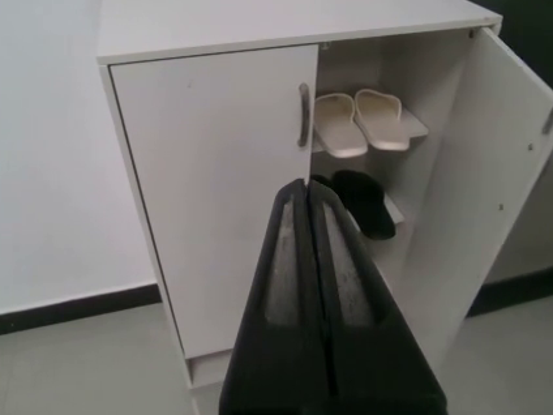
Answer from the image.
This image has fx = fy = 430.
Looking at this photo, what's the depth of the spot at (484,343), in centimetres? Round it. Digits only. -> 112
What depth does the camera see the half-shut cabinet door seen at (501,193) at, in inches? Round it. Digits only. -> 24
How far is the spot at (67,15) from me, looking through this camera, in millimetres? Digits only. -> 678
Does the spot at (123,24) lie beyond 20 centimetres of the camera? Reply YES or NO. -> YES
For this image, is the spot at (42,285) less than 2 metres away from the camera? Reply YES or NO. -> YES
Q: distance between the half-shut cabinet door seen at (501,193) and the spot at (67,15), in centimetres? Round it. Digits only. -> 72
